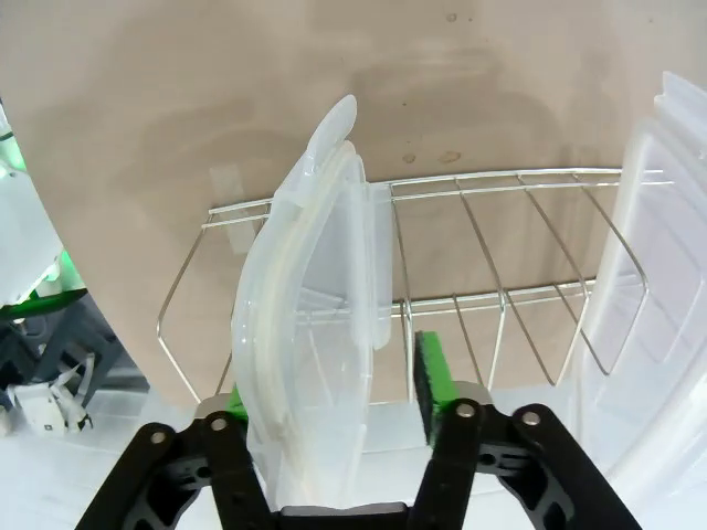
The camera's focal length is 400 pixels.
(1) Measured from the camera, is the spot at (177, 202) farther than the spot at (235, 67)? Answer yes or no.
Solution: Yes
(2) For this image, determine the depth of the spot at (69, 436). [mm] Reply in plain English.
Solution: I'd say 1504mm.
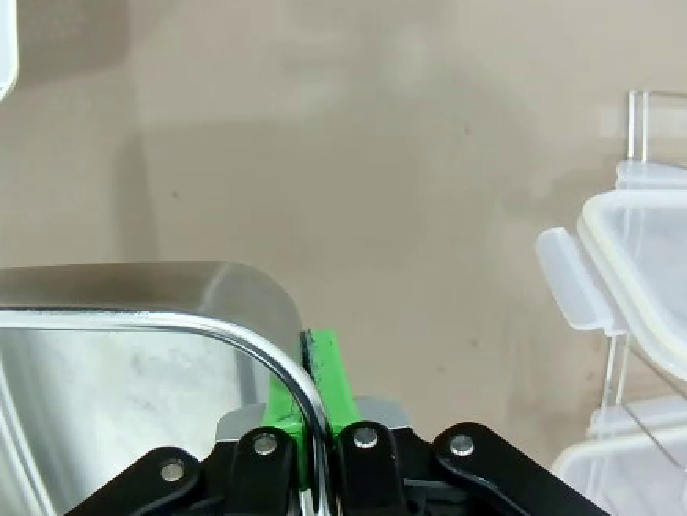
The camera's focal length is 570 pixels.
(3) Measured from the camera, is the spot at (118, 225) farther than the spot at (505, 3)? Answer yes or no.
Solution: Yes
(4) For this image, determine the depth of the spot at (650, 121). [mm] Reply in plain English.
Solution: I'd say 294mm.
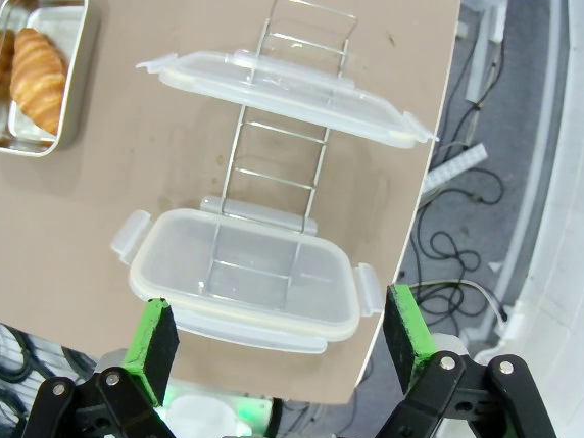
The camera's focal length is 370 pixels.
(5) Measured from the camera, is the spot at (563, 195) farther than the spot at (86, 196)? Answer yes or no.
Solution: Yes
(6) For this image, determine the depth of the spot at (484, 396). [mm] Reply in plain English.
Solution: I'd say 85mm.
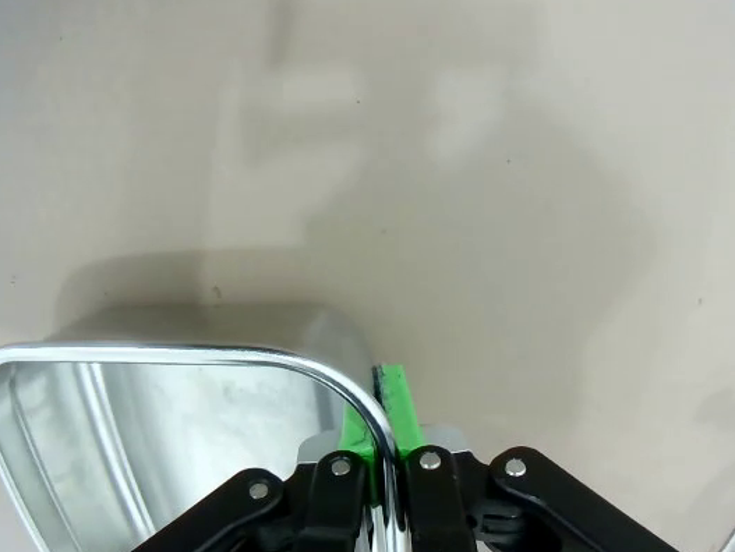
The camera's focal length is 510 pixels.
(7) For this image, determine the depth of the spot at (144, 174). [mm] Reply in plain English.
Solution: I'd say 152mm.
